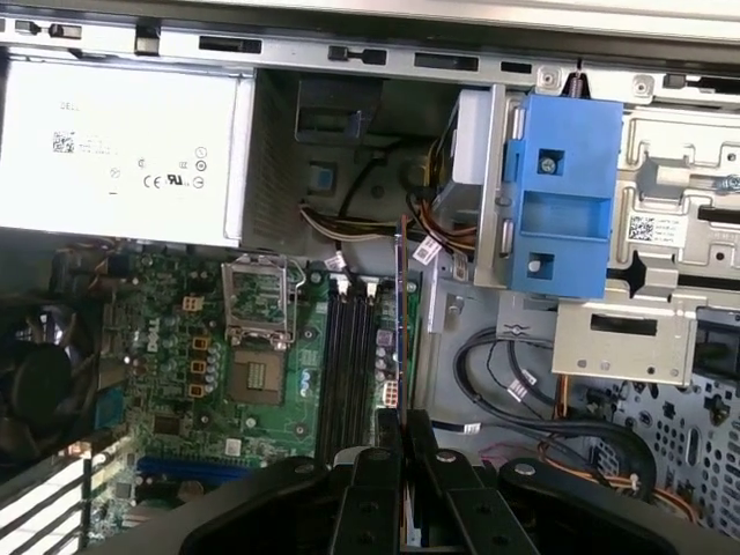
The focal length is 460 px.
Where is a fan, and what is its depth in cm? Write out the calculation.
Pixel: (47, 353)
Edge pixels: (48, 306), (48, 453)
Size in the image = 453 - 306 = 147 px
Actual size: about 8.6 cm
Depth = focal length * actual size / size in the image = 460 * 8.6 / 147 = 26.9 cm
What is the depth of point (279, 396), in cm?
34.8
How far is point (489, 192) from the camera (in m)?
0.193
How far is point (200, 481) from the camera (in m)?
0.354
